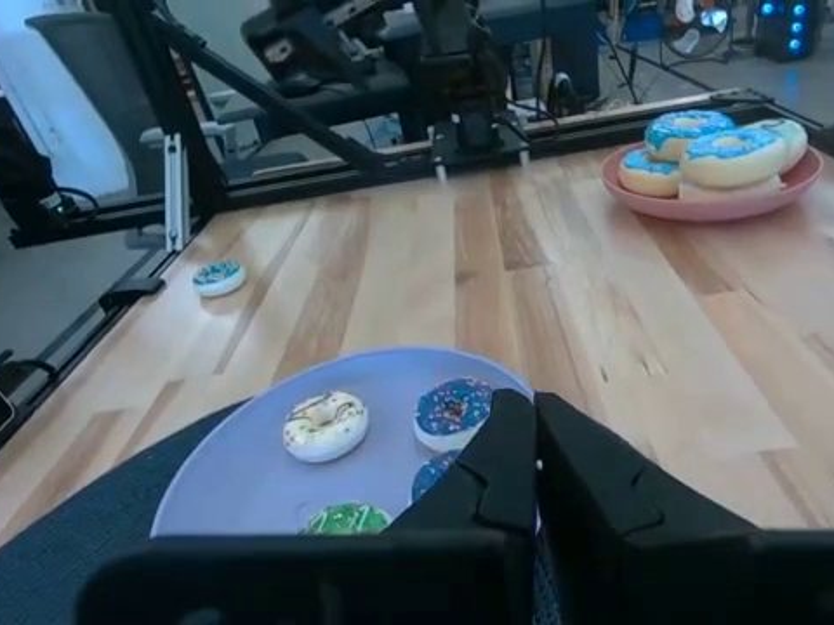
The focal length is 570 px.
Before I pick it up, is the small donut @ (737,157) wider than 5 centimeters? Yes
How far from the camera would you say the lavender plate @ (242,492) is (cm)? 29.4 centimeters
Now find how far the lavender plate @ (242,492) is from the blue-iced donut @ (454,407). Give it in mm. 119 millimeters
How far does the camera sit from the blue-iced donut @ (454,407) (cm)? 30.7 centimeters
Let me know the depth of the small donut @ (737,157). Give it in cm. 44.7 centimeters
